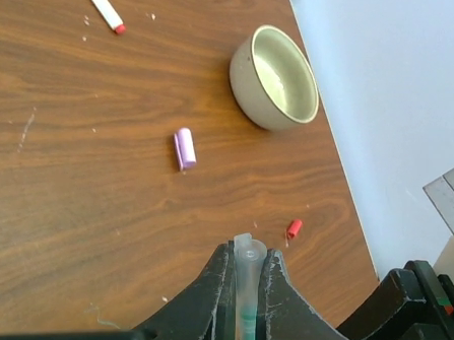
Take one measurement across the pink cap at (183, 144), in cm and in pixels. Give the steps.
Actual size ≈ 4.2 cm
Edges: (181, 129), (188, 167)
Size in pixels = √((188 − 181)² + (167 − 129)²) = 39 px
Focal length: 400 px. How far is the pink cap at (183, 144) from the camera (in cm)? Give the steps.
Distance from the camera = focal length × actual size ÷ size in pixels = 400 × 4.2 ÷ 39 = 43.1 cm
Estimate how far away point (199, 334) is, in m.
0.075
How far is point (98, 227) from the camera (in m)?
0.351
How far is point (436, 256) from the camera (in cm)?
71.5
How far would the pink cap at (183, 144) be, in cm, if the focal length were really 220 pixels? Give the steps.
Distance from the camera = focal length × actual size ÷ size in pixels = 220 × 4.2 ÷ 39 = 23.7 cm
